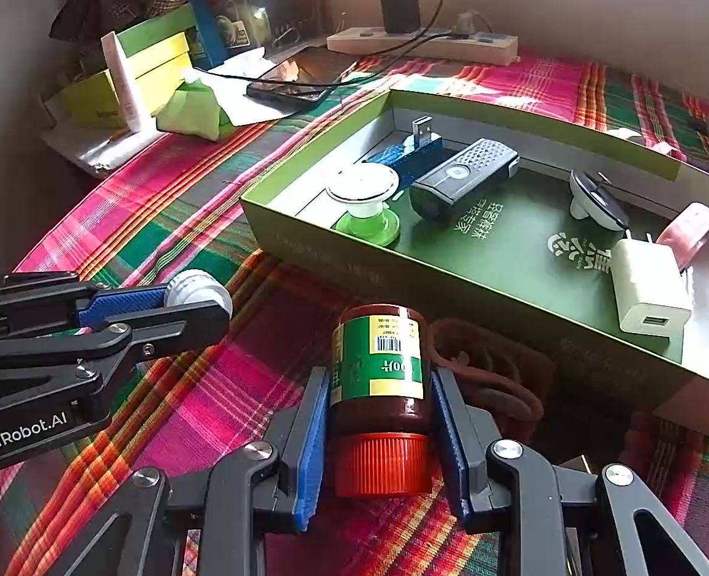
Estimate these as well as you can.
[INFO] camera depth of point (632,442): 10.4 cm
[INFO] depth at point (280,483): 7.3 cm
[INFO] point-to-point distance point (371,281)–point (280,483): 9.6 cm
